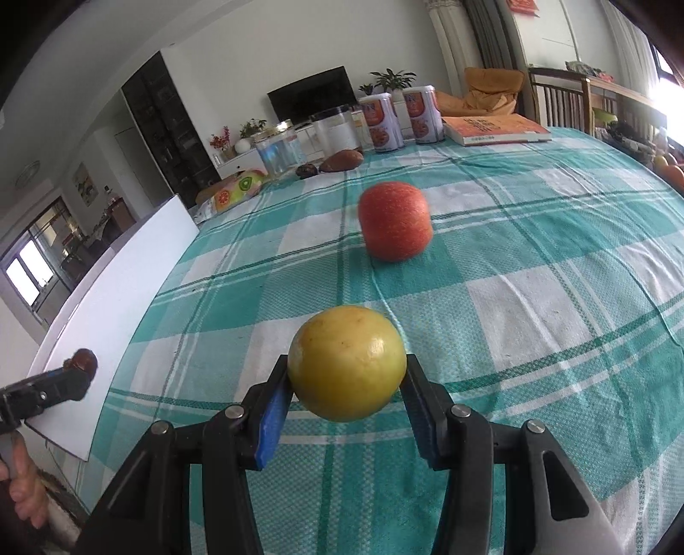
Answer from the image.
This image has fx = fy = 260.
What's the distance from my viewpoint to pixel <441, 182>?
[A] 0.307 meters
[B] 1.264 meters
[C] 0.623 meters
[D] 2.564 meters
[A] 0.307 meters
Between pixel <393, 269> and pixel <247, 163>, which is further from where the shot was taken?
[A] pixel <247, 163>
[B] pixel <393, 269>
[A] pixel <247, 163>
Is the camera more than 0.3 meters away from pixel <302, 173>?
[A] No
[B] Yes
[B] Yes
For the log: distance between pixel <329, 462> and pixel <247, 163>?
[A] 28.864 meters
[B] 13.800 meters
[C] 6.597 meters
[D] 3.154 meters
[D] 3.154 meters
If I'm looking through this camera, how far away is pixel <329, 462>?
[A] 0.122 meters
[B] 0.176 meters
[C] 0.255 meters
[A] 0.122 meters
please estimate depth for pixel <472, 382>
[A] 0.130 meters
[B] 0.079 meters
[A] 0.130 meters
